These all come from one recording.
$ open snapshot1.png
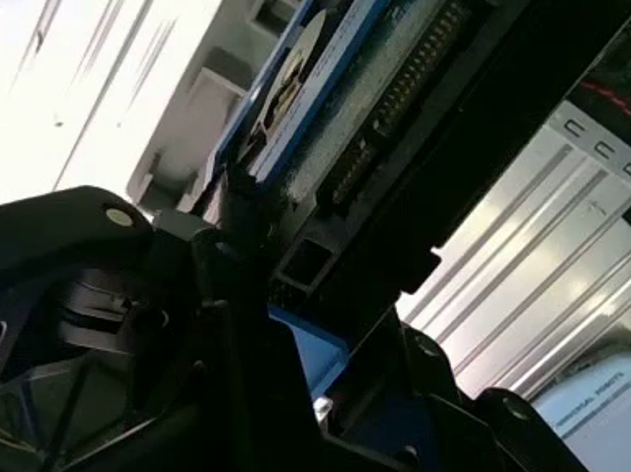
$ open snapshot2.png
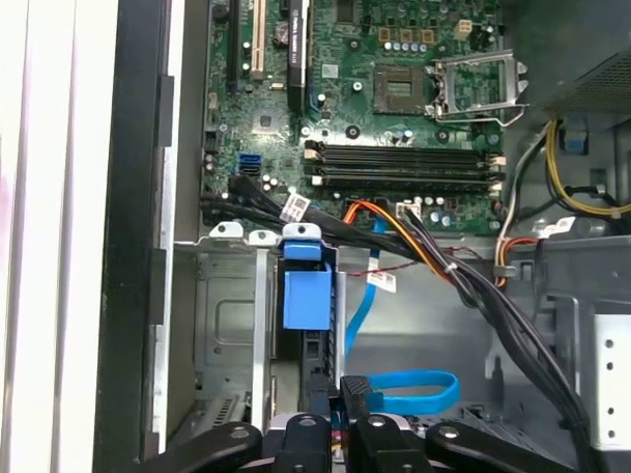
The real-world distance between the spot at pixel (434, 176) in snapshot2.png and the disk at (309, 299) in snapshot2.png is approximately 7 inches.
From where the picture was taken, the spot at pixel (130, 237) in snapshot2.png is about 7 inches away.
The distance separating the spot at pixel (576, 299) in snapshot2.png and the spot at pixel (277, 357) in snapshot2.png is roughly 7 inches.
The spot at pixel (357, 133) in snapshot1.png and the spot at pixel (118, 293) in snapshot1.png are 2 inches apart.
